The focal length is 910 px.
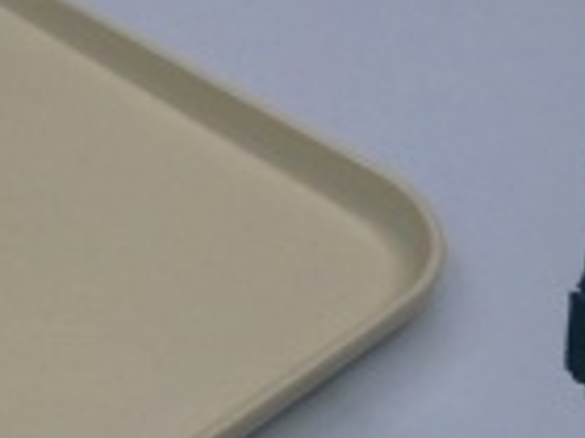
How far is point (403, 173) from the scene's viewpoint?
0.939 ft

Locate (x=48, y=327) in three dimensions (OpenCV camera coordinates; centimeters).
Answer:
(-5.8, 2.6, 21.4)

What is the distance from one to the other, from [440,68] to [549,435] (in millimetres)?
157

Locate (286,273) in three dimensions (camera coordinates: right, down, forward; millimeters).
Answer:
(-3, 13, 238)

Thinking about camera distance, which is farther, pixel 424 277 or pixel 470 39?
pixel 470 39

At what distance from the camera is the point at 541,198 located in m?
0.284

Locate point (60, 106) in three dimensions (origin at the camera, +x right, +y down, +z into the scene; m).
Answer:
(-0.075, -0.036, 0.287)

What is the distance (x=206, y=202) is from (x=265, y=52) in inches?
3.90

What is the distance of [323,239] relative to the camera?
24.9 cm

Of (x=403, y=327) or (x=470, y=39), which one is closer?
(x=403, y=327)

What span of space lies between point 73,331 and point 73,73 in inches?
4.70

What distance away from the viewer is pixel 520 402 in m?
0.222

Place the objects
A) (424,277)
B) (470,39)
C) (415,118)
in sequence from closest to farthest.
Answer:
(424,277) < (415,118) < (470,39)

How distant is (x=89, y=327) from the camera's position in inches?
8.48

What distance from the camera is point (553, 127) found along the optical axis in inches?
12.37

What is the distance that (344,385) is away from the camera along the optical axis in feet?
0.714

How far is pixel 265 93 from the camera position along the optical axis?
31.4cm

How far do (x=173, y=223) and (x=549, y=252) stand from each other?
0.099 metres

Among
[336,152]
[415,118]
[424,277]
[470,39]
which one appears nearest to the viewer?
[424,277]

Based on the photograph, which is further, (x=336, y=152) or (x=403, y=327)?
(x=336, y=152)

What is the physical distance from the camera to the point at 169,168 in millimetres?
266

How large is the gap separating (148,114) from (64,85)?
1.32 inches
